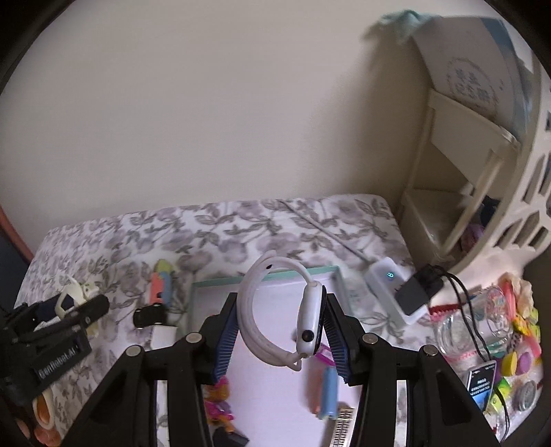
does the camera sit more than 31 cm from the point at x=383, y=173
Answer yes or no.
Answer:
yes
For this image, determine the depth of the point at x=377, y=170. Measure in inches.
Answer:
17.4 in
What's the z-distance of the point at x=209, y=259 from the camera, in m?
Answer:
0.372 m
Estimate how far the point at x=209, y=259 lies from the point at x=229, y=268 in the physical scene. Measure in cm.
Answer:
4.6 cm
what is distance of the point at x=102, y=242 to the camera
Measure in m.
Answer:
0.425 m
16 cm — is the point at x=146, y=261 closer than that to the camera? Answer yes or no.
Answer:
no
